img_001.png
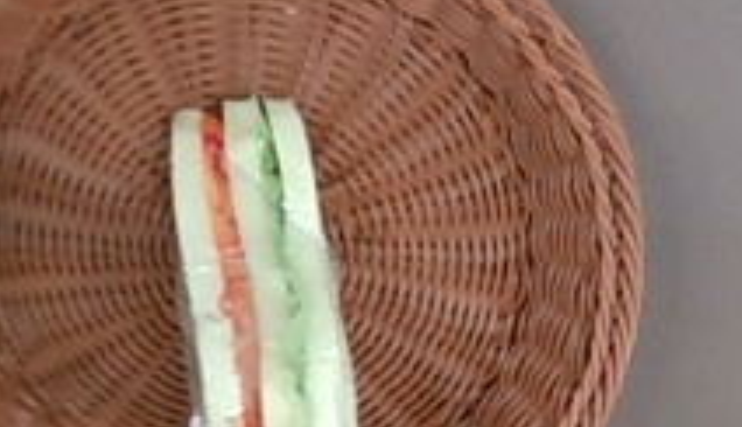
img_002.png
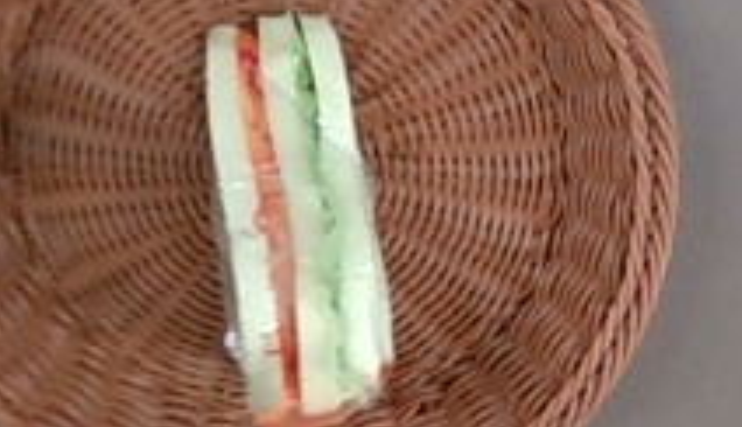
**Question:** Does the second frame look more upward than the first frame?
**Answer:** no

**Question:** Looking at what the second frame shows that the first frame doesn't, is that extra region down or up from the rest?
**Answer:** down

